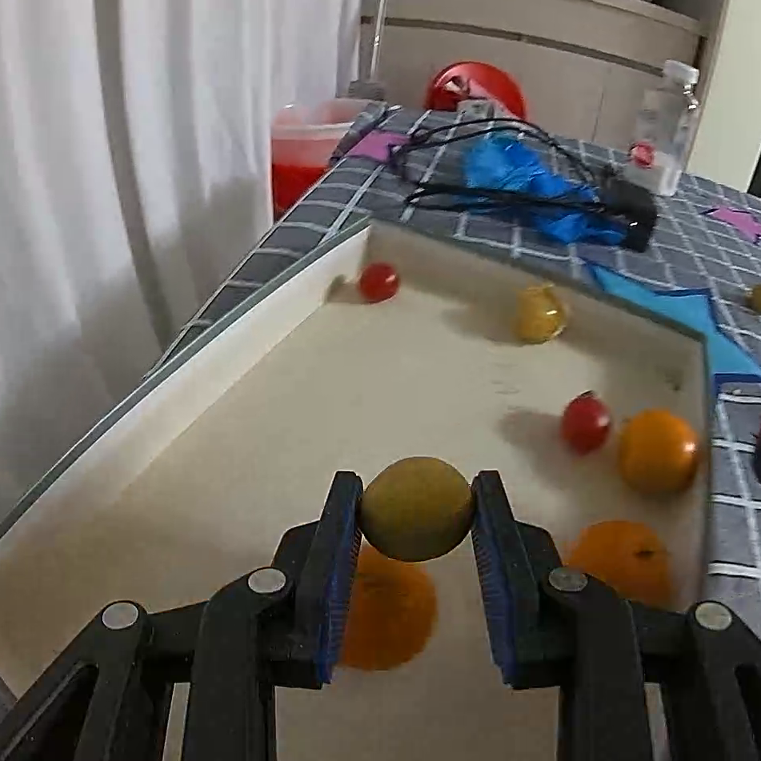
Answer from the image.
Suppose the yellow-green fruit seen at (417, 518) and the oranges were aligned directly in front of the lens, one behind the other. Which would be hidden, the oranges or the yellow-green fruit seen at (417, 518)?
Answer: the oranges
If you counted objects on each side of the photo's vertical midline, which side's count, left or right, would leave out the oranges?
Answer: left
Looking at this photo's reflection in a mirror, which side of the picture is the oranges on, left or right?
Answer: left
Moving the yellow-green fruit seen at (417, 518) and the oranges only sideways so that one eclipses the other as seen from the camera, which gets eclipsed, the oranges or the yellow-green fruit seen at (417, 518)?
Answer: the oranges
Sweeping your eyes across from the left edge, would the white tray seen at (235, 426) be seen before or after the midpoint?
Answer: before
